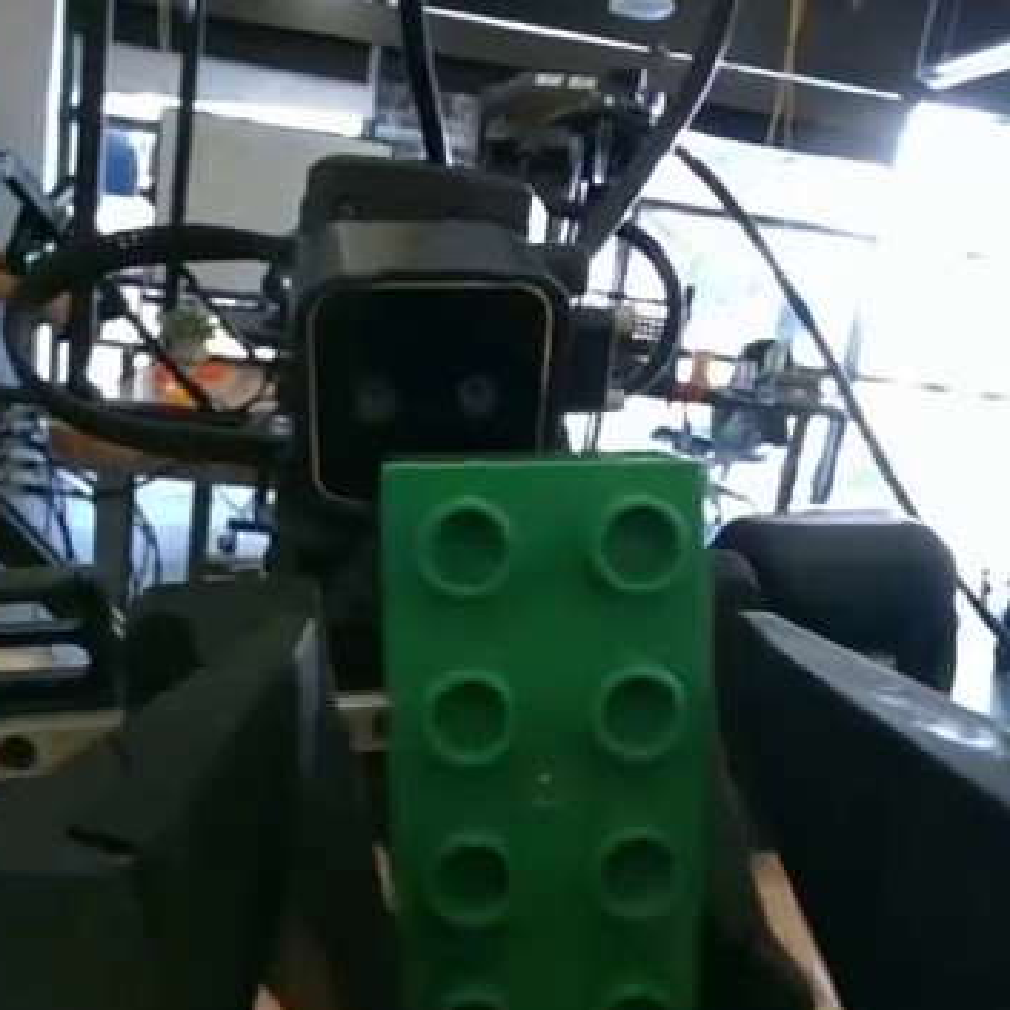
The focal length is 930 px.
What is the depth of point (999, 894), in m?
0.068
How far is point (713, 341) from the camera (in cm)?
434.9
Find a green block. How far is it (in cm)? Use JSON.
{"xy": [542, 556], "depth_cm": 9.0}
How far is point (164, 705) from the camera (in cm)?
8.1
